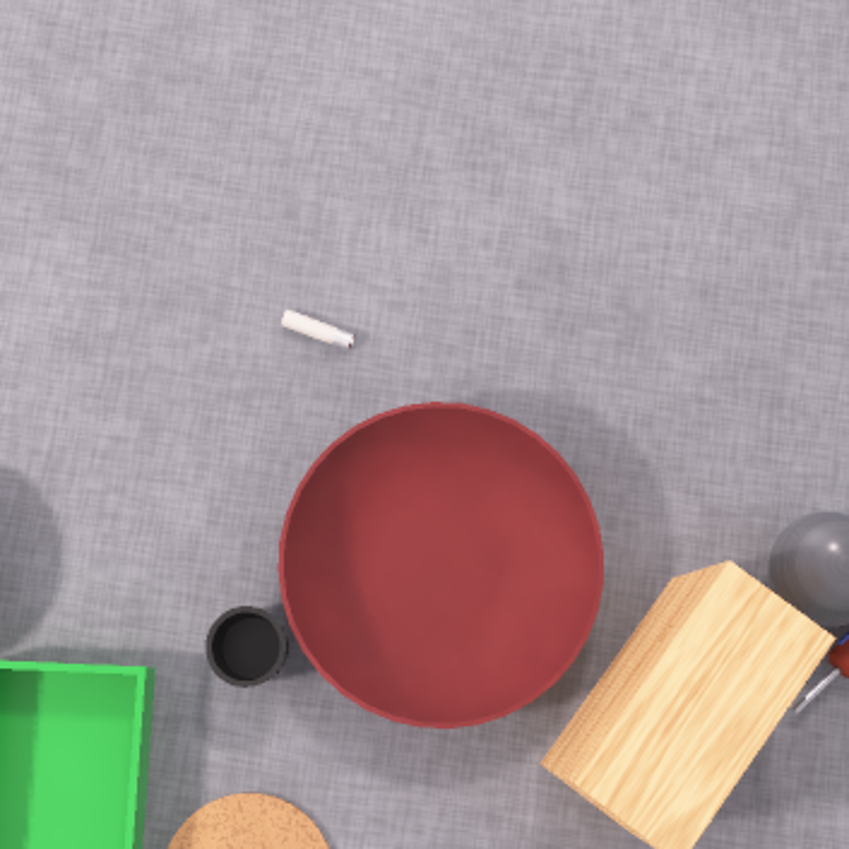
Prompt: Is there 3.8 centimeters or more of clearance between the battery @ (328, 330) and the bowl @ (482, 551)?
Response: Yes.

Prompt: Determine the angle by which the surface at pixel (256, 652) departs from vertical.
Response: 90 deg.

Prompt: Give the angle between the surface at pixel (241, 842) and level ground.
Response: 0 deg.

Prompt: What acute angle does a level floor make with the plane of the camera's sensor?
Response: 11 deg.

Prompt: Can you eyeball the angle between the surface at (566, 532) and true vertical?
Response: 44 deg.

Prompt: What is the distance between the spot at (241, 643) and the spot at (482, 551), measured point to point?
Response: 15.1 centimeters.

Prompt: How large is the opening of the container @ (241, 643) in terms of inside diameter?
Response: 3.8 centimeters.

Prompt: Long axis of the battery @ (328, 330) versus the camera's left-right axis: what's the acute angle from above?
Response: 21 deg.

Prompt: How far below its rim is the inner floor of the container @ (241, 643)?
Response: 4.3 centimeters.

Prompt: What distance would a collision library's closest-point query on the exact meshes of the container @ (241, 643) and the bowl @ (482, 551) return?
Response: 0.5 centimeters.

